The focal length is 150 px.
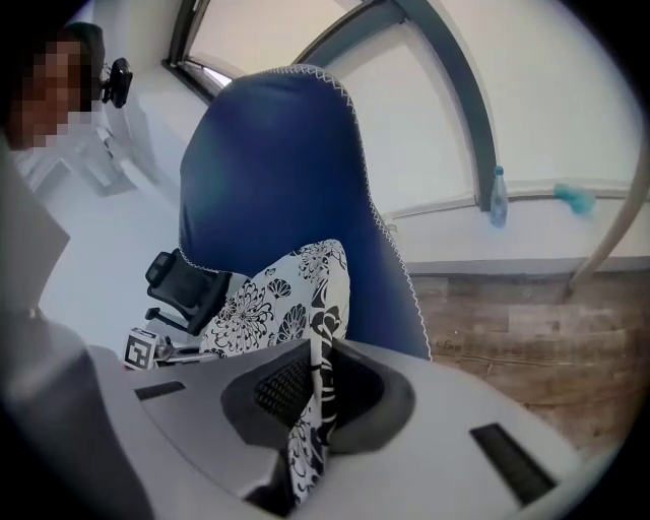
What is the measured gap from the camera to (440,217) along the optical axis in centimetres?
58.7

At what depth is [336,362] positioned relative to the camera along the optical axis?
0.297 ft

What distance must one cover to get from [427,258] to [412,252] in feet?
0.230

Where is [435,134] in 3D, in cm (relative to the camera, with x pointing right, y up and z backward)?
(40.5, 47.2, -40.2)

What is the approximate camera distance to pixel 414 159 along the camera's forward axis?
52.4 centimetres

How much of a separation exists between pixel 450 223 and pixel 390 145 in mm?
415

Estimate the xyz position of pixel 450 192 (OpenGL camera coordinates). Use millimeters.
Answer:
(567, 314, -556)

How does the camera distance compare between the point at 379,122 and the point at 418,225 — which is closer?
the point at 379,122

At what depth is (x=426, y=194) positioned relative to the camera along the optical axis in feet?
2.060

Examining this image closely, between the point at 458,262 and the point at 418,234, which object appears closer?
the point at 458,262

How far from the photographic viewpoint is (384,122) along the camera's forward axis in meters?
0.449

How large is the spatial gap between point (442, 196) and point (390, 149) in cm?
32.7

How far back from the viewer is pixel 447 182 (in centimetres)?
52.8

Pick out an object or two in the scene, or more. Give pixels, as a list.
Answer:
- bottle (496, 198)
- blue backrest (296, 184)

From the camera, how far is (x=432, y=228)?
23.52 inches

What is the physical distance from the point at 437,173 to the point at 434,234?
0.878ft

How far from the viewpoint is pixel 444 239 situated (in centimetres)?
53.8
